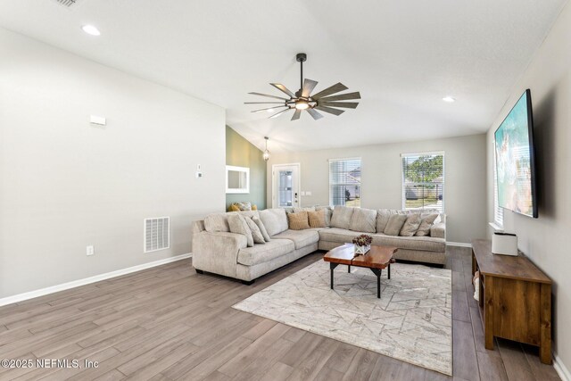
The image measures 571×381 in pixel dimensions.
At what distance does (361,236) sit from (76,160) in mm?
3937

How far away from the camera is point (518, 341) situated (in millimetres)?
2064

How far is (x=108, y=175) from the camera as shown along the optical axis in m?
3.96

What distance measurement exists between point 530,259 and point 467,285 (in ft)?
3.94

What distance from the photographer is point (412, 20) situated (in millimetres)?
2486

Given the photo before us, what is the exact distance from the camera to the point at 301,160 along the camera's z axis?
26.3ft

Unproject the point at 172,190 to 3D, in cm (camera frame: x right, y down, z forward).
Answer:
(-201, 0, 486)

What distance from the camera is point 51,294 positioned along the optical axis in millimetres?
3332

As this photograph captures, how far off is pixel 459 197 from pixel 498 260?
386cm

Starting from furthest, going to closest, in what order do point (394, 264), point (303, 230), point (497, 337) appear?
point (303, 230), point (394, 264), point (497, 337)

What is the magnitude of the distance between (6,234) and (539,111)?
5.52 m

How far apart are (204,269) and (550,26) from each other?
4.48 m

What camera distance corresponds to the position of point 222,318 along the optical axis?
8.81 feet

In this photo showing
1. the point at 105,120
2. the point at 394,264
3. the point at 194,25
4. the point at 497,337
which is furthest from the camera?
the point at 394,264

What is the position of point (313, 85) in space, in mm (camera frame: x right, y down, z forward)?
(325, -1217, 3158)

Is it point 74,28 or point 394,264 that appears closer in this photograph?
point 74,28

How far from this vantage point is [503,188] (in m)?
3.11

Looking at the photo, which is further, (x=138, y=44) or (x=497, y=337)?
(x=138, y=44)

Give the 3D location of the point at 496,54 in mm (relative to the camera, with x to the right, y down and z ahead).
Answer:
(2098, -1349, 2717)

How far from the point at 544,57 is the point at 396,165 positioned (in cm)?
432

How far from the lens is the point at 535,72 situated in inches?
99.9

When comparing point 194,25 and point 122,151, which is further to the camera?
point 122,151

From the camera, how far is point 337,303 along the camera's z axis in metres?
3.01
